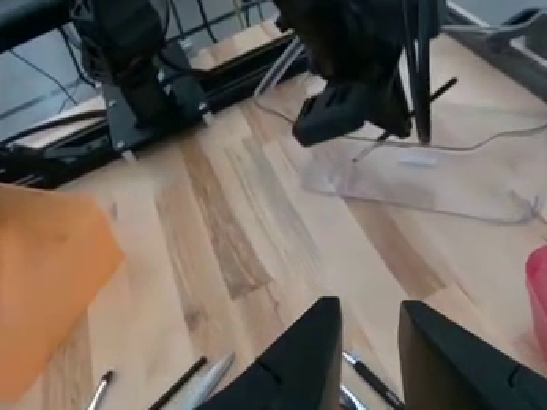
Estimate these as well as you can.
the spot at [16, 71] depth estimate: 301 centimeters
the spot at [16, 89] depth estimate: 285 centimeters
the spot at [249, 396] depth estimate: 6 centimeters
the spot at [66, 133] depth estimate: 74 centimeters
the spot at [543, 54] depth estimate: 51 centimeters
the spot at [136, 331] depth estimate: 46 centimeters
